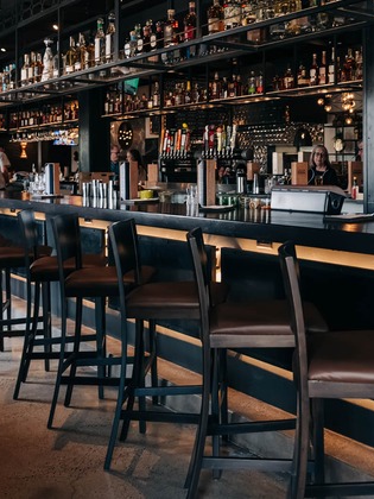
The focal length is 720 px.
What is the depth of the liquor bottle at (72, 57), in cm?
698.0
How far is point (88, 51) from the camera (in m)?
6.57
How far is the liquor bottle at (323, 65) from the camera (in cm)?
719.1
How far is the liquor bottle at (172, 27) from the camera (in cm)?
516.2
